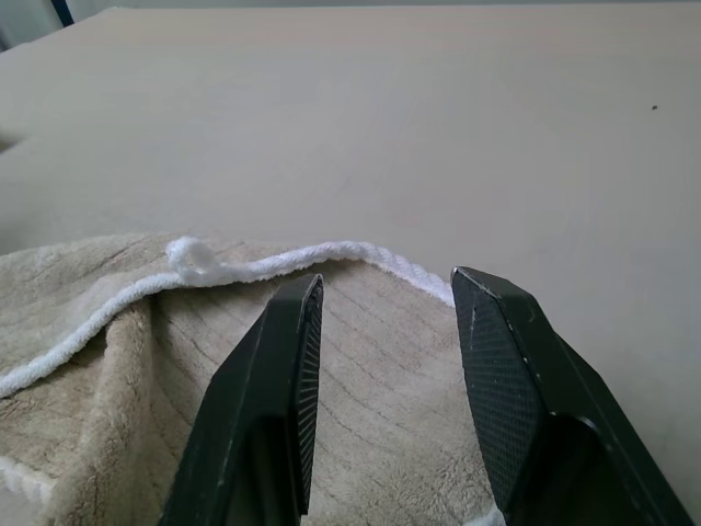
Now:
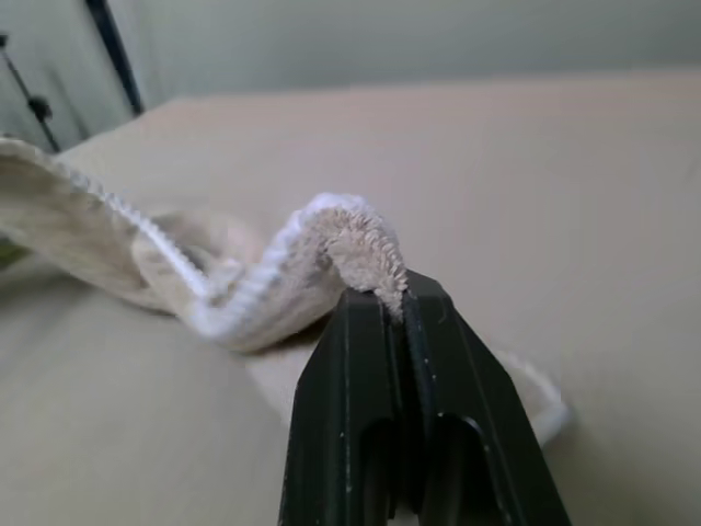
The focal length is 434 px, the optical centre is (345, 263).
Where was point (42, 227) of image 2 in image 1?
out of view
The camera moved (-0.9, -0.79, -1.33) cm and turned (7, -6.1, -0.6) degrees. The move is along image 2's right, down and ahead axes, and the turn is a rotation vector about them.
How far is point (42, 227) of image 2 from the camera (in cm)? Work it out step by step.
In image 1: out of view, so can't triangulate
Depth: about 24.8 cm
